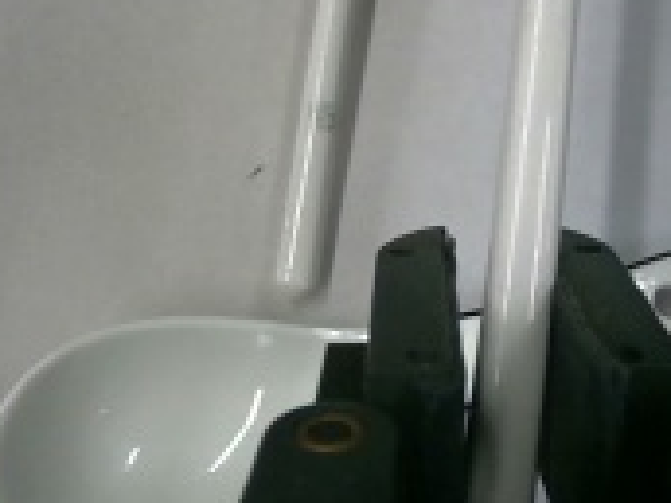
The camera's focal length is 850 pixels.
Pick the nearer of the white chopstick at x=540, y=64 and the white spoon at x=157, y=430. The white chopstick sits closer.
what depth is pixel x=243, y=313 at Its depth is about 6.4 inches.
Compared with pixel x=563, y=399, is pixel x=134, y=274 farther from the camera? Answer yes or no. yes
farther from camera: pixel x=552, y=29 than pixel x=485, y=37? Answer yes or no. no
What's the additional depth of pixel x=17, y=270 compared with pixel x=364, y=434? I'd say 3.9 inches.
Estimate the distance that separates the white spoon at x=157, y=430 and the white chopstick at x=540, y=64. The distance is about 3.6 inches.
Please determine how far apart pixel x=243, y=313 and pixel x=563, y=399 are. Roughly 3.5 inches in a straight line.
